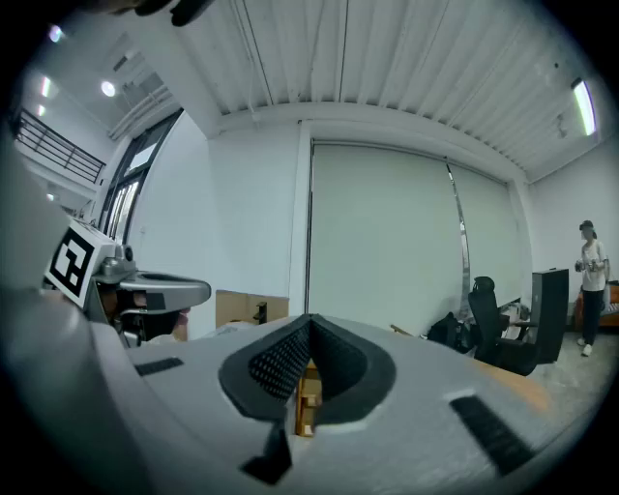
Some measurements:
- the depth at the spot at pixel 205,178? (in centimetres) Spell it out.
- One hundred twenty-four centimetres
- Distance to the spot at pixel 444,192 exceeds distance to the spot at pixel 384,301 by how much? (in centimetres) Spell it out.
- Seventeen centimetres
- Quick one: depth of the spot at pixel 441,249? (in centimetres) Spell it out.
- One hundred twenty-two centimetres
